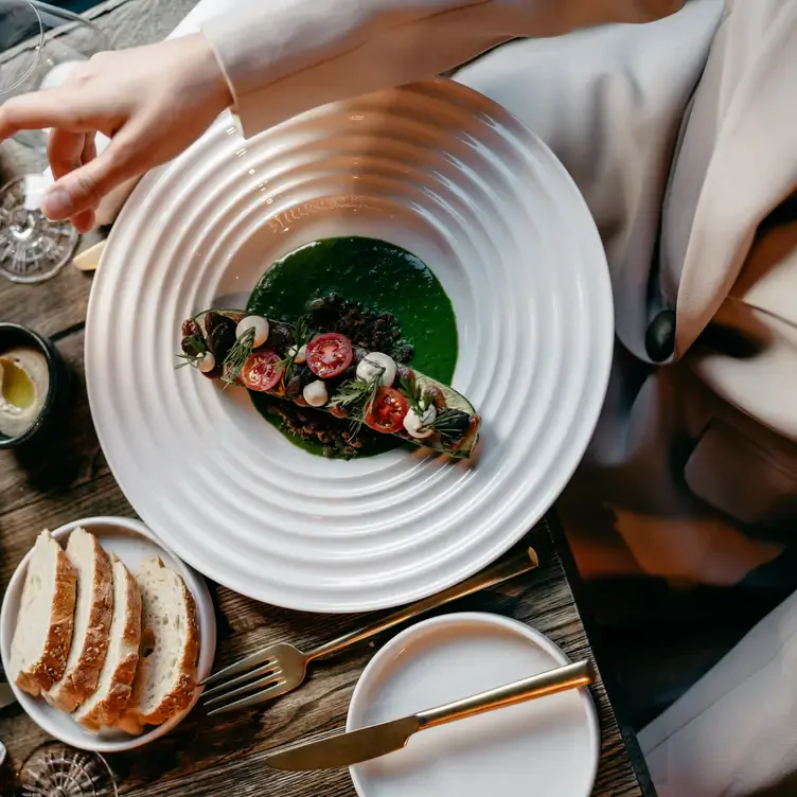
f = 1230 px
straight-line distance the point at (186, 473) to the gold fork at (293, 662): 12.6 cm
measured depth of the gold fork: 70.1 cm
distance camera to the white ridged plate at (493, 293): 72.6 cm
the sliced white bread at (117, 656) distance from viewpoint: 68.5 cm
